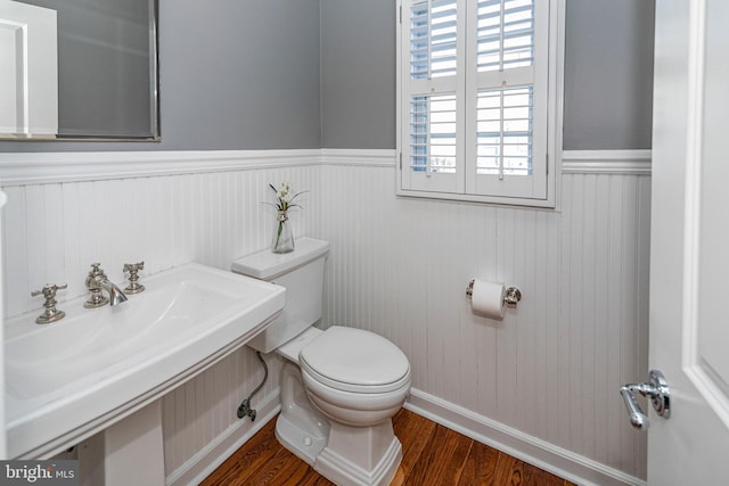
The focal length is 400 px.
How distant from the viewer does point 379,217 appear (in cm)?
199

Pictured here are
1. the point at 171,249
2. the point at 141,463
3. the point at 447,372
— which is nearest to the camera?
the point at 141,463

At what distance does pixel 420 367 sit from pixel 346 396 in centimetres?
63

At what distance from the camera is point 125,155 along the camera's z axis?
50.1 inches

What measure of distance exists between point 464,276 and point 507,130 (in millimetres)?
631

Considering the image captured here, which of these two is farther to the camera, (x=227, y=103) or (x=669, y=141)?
(x=227, y=103)

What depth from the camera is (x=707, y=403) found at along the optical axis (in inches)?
19.4

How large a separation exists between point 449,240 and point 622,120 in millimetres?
771

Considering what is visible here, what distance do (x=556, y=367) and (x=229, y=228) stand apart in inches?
56.6

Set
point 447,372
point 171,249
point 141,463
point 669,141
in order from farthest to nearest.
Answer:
point 447,372 → point 171,249 → point 141,463 → point 669,141

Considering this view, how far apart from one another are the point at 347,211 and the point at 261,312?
1.03 meters

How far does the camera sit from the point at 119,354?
1.07 meters

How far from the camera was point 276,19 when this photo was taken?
1800 mm

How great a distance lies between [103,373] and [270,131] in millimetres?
1295

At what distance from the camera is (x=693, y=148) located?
0.54 meters

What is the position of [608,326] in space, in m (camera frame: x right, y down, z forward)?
(0.89, 0.30, 1.46)

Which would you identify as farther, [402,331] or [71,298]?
[402,331]

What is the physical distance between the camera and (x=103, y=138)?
1.21m

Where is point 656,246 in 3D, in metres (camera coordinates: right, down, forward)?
(0.49, 0.01, 0.68)

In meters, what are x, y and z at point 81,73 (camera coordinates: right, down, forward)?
(-0.83, -0.50, 1.17)

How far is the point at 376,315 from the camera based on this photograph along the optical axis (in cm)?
206

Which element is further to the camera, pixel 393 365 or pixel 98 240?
pixel 393 365

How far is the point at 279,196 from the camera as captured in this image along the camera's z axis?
1.83 m
